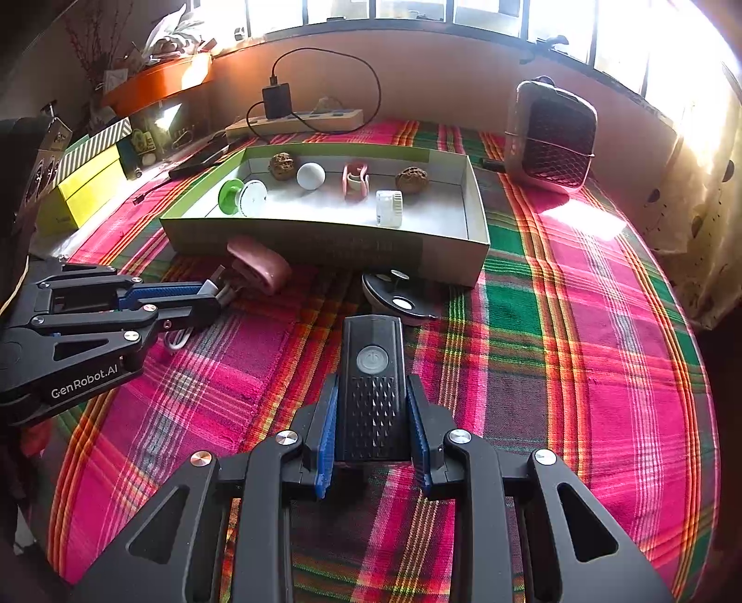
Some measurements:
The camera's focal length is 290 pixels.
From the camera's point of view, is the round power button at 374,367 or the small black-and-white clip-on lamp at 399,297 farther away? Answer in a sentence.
The small black-and-white clip-on lamp is farther.
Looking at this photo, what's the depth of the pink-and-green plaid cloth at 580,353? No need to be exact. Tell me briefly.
Looks like 6 inches.
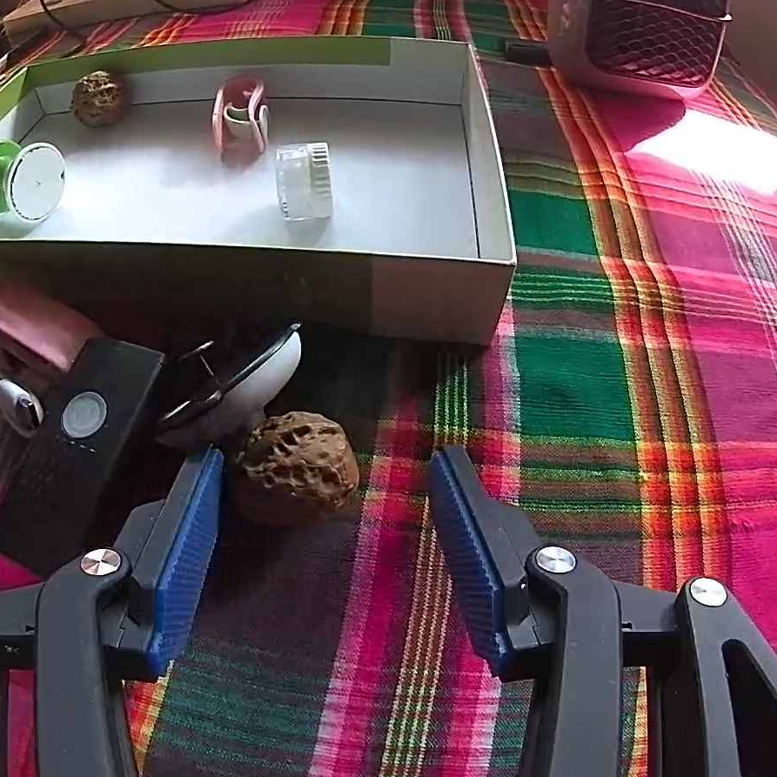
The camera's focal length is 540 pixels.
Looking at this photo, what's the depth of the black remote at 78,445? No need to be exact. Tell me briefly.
Looks like 5 inches.
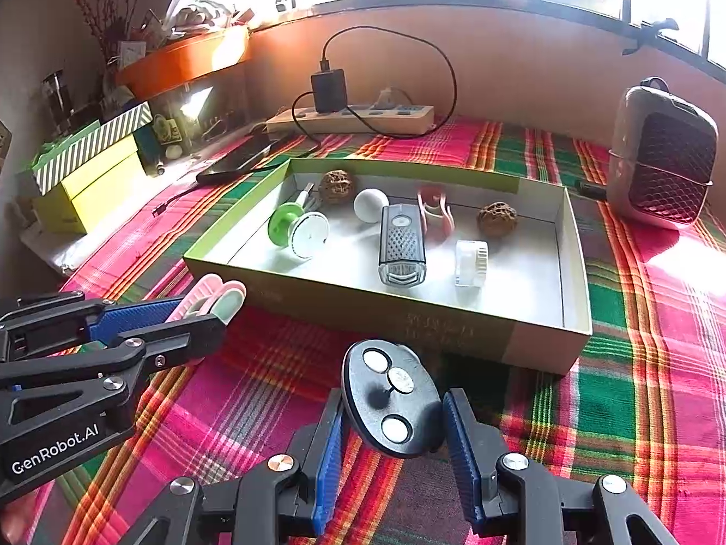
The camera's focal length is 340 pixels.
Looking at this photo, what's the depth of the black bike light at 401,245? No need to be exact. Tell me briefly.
Looks like 8 inches.
